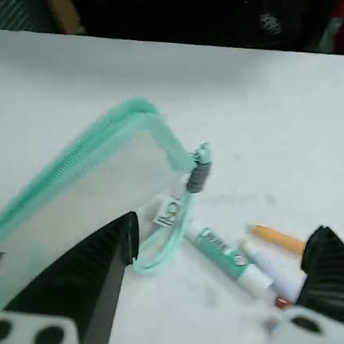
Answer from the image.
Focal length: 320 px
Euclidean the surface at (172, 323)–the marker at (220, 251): 0.074 m
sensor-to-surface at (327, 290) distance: 0.088 m
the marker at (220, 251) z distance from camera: 0.293 m
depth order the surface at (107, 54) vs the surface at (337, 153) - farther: The surface at (107, 54)
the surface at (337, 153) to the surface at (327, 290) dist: 0.316 m
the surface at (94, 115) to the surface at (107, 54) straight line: 0.122 m
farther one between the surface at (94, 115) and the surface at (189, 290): The surface at (94, 115)
